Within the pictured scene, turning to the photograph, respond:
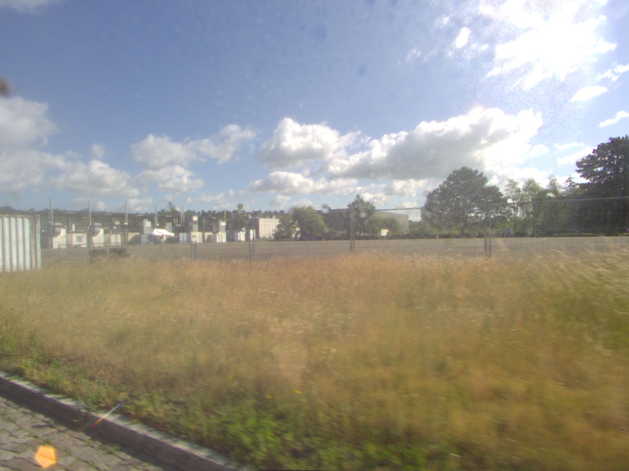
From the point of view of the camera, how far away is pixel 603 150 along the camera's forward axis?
269 ft

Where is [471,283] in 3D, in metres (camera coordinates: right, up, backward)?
(2.41, -0.72, -6.06)

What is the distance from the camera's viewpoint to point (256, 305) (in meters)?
5.55

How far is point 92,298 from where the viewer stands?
23.0ft

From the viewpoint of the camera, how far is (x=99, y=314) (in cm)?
565

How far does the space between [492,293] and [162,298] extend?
5531 millimetres

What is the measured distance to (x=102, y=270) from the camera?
10.1 metres

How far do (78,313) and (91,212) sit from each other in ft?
265

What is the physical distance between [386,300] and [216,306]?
8.86 feet

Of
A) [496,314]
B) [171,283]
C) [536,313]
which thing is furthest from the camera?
[171,283]

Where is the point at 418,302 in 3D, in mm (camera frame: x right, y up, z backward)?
(1296, -808, -4874)

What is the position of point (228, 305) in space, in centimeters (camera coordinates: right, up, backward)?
(-139, -110, -616)

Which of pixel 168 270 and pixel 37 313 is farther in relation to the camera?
pixel 168 270

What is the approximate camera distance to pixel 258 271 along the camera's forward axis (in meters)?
9.00

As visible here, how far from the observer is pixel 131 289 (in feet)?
26.5

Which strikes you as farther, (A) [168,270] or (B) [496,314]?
(A) [168,270]

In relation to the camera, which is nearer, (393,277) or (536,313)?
(536,313)

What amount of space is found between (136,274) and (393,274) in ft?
24.0

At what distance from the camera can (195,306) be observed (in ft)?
17.7

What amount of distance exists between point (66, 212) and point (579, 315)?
8371cm

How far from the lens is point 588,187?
8133 cm

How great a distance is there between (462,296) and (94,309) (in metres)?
5.57

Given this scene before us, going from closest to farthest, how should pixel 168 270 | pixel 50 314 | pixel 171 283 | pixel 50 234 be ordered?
1. pixel 50 314
2. pixel 171 283
3. pixel 168 270
4. pixel 50 234
